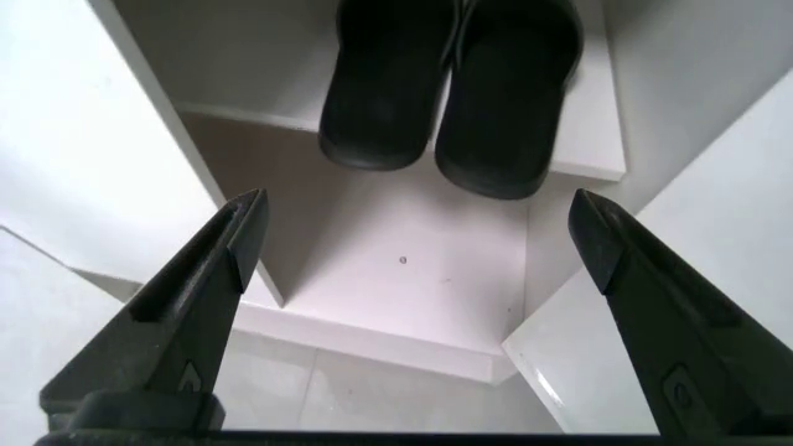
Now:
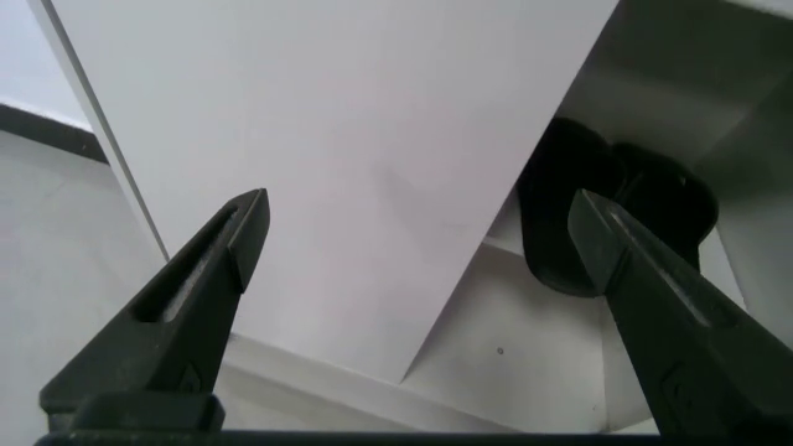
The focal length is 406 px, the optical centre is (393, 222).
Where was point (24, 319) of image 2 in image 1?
out of view
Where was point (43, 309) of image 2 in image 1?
out of view
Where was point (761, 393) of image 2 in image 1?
on the gripper
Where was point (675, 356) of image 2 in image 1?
on the gripper
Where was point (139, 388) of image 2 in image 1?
on the gripper
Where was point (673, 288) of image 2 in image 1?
on the gripper
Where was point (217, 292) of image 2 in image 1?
on the gripper
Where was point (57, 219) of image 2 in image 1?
out of view
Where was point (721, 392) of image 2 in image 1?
on the gripper
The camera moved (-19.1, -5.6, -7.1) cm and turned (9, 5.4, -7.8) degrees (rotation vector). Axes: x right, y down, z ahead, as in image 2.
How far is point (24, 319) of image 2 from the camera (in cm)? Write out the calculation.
Same point in image 1: out of view, so can't triangulate
Depth by eye ≈ 65.9 cm
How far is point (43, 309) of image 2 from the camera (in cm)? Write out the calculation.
Same point in image 1: out of view, so can't triangulate
Depth by eye ≈ 67.4 cm
